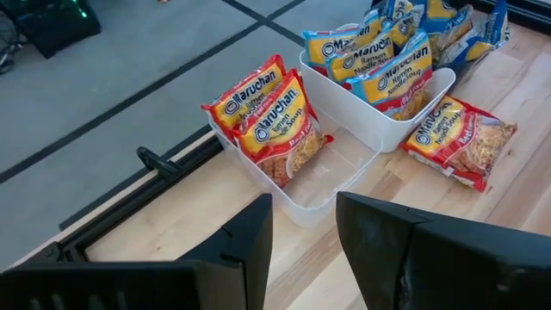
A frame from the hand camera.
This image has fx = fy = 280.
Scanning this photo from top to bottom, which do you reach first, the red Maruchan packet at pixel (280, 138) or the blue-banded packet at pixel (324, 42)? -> The blue-banded packet
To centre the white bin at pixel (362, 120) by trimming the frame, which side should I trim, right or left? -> Left
